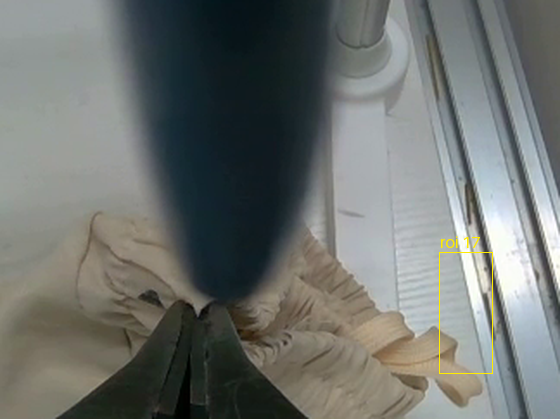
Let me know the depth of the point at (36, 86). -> 375 millimetres
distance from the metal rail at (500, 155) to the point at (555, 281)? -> 76 millimetres
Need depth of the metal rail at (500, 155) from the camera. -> 395 millimetres
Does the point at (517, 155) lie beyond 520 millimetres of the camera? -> no
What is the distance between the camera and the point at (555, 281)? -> 372 millimetres
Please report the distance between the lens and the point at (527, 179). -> 391 millimetres
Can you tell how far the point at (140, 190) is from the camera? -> 357 millimetres
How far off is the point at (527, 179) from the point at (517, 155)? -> 17 millimetres
